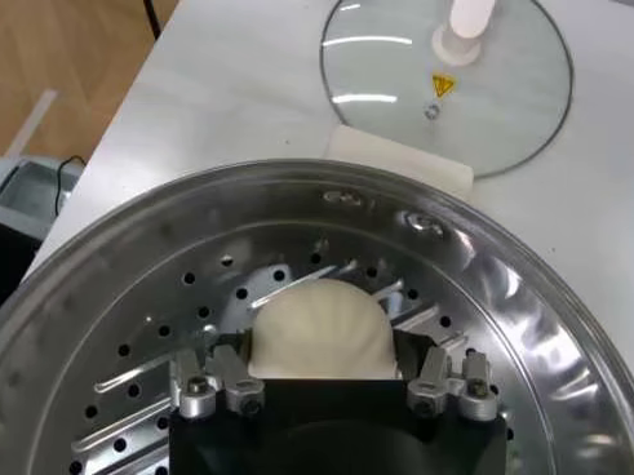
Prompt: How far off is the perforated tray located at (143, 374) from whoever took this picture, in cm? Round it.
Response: Around 24 centimetres.

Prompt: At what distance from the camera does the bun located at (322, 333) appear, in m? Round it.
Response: Around 0.23 metres.

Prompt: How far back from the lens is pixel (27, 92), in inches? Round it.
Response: Around 51 inches.

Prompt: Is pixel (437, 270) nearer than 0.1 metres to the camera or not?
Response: No.

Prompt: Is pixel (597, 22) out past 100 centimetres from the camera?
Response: No.

